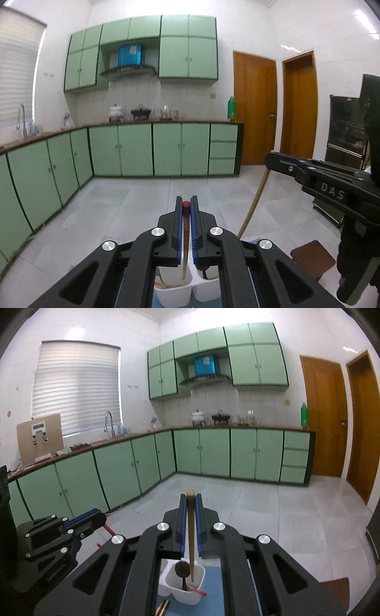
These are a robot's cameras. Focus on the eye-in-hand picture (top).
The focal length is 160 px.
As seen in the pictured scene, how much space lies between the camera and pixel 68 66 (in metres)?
1.657

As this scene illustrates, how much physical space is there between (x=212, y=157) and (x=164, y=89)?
1.290m

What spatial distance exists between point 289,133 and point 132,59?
9.499ft

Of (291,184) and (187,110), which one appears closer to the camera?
(291,184)

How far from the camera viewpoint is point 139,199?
159.9cm

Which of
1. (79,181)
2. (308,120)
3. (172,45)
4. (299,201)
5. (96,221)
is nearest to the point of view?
(96,221)

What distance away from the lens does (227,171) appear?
85.73 inches

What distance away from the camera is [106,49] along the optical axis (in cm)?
184.6

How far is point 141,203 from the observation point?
1520mm

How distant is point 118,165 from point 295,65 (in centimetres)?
335.6

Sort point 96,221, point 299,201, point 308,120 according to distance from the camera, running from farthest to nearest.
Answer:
point 308,120 > point 299,201 > point 96,221

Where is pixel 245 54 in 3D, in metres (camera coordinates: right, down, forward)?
(0.983, -1.744, 2.257)

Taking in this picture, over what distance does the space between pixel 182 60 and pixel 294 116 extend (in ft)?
6.879

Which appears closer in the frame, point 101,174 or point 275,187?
point 275,187

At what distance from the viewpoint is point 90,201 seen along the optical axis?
56.59 inches

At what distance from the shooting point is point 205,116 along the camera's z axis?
98.04 inches

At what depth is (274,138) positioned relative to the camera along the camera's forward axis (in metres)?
2.690

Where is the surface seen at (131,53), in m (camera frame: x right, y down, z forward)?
(-0.839, -1.473, 1.873)

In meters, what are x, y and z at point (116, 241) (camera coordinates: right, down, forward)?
(-0.551, 0.655, 0.971)

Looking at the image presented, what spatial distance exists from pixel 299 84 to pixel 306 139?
97.3 centimetres

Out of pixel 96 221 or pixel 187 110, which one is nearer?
pixel 96 221

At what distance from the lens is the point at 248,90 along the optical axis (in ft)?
7.978

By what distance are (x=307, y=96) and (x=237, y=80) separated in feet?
4.023
